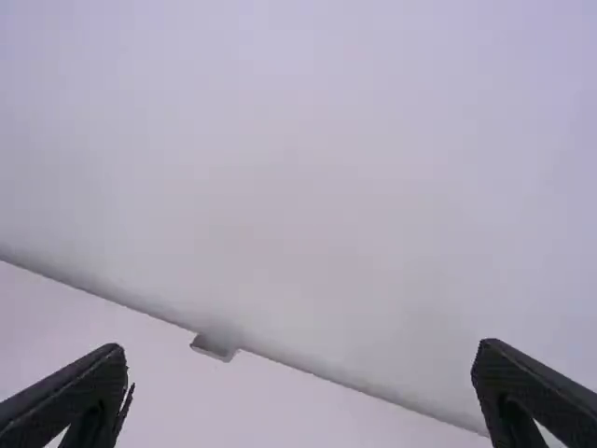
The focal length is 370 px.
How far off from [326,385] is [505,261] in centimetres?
28.4

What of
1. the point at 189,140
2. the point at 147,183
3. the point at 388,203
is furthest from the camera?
the point at 147,183

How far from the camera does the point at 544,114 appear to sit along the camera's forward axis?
1.124 feet

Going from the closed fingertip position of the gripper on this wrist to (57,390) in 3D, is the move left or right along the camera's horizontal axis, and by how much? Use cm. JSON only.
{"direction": "left", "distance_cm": 4.7}

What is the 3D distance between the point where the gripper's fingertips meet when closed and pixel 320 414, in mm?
426

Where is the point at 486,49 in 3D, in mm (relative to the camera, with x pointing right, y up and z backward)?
(174, 166, -337)

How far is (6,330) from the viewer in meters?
0.50

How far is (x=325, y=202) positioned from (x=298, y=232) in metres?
0.06

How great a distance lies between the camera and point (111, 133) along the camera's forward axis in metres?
0.49

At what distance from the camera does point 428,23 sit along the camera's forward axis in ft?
1.12

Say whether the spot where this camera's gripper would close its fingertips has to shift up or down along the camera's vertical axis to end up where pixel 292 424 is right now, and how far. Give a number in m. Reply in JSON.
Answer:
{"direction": "down", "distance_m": 0.207}

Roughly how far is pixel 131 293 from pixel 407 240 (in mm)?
444

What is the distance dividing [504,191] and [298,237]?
0.778 ft

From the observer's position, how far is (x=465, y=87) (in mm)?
352

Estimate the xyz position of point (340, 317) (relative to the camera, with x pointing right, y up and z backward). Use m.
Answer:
(0.054, -0.121, -0.494)

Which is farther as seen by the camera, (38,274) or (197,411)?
(38,274)

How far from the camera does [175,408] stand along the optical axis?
442mm

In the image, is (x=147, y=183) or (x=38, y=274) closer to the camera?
(x=147, y=183)

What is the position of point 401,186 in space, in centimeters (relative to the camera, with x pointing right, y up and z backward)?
(11.2, 4.6, -40.4)

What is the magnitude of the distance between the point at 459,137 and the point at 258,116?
21.8 centimetres

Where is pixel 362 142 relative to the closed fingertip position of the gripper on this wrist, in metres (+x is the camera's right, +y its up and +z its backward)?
(0.068, 0.128, -0.303)

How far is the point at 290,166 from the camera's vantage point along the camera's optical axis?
0.43m

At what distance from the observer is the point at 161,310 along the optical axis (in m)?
0.59

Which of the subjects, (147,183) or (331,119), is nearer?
(331,119)

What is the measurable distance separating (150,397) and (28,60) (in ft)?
1.53

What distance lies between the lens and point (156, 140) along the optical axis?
1.549ft

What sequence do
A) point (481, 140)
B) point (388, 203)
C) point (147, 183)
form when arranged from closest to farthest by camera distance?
point (481, 140) < point (388, 203) < point (147, 183)
